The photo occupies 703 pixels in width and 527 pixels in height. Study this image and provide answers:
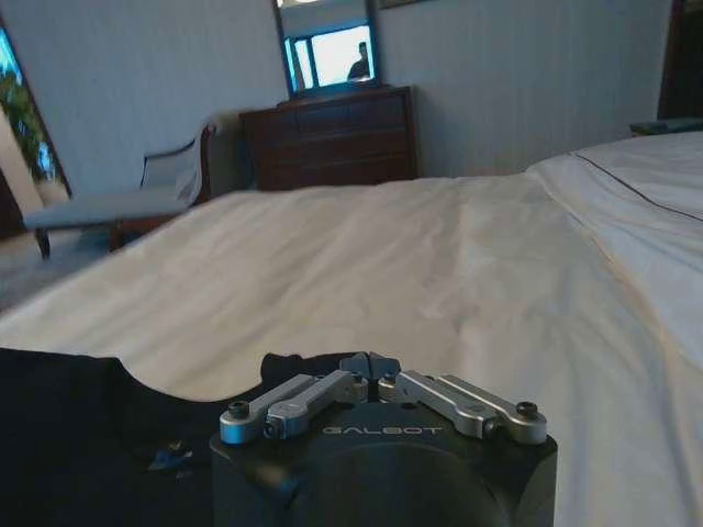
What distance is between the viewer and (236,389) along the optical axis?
0.51 m

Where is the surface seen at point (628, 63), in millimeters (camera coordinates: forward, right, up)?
(2761, 1822, 1312)

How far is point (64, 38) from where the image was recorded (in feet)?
11.46

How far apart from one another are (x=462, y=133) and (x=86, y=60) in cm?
311.3

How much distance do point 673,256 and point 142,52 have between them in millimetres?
3890

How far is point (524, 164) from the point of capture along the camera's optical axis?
3119mm

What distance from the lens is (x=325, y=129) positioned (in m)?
2.86

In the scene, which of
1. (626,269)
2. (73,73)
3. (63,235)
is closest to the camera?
(626,269)

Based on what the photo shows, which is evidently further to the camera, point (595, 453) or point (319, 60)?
point (319, 60)

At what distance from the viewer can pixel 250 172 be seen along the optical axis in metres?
3.34

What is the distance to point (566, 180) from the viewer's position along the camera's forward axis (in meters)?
1.02

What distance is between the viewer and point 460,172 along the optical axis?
326.3 cm

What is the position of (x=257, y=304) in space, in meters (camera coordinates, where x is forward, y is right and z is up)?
(0.704, -0.146, -0.063)

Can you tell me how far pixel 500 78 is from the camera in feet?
9.70

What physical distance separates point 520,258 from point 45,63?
441.7 cm

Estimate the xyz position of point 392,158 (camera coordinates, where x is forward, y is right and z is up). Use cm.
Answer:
(283.9, 30.2, 70.7)

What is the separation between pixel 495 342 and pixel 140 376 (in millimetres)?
452

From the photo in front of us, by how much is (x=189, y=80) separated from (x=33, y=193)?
2631 mm

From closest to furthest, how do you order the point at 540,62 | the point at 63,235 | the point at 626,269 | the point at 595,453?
the point at 595,453 → the point at 626,269 → the point at 540,62 → the point at 63,235

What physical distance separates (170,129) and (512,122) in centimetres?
272.1

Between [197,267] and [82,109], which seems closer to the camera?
[197,267]

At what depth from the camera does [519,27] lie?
281.5 centimetres

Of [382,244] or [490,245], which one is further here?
[382,244]
